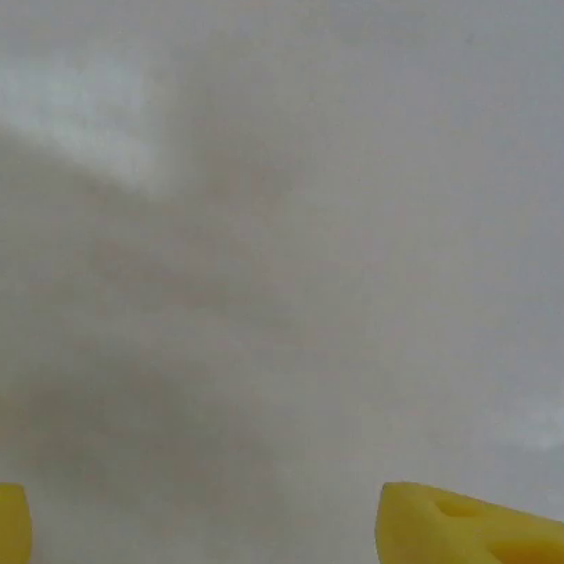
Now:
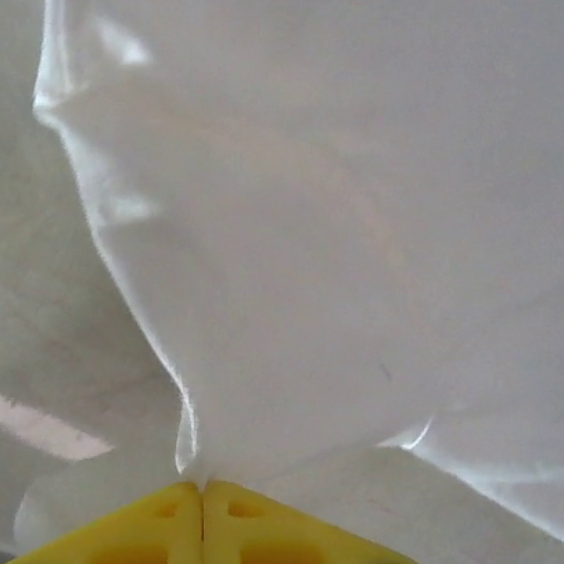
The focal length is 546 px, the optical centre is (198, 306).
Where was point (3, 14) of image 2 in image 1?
out of view
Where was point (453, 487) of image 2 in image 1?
out of view
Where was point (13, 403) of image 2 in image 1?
out of view
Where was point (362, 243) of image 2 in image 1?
out of view
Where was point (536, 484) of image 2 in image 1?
out of view
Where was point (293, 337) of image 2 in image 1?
out of view
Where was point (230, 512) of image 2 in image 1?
on the gripper
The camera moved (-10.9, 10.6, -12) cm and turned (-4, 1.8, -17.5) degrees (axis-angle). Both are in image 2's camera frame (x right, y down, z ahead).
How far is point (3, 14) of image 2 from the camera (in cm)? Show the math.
In image 1: out of view, so can't triangulate
Estimated depth ≈ 17.1 cm
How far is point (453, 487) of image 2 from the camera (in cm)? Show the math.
In image 1: out of view, so can't triangulate
Estimated depth ≈ 32.3 cm
